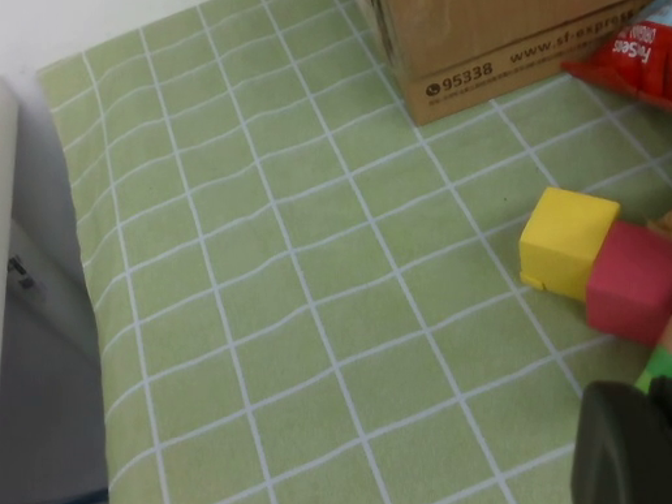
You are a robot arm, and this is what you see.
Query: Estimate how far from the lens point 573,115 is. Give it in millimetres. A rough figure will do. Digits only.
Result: 455
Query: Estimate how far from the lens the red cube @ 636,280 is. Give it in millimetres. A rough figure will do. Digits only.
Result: 340
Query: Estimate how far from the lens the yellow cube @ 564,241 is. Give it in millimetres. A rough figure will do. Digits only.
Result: 362
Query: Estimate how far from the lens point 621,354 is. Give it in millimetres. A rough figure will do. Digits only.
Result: 361
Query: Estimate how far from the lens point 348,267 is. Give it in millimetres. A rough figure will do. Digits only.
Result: 432
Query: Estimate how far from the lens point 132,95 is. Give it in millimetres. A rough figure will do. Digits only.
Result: 587
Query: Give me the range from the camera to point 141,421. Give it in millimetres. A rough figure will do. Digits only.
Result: 411
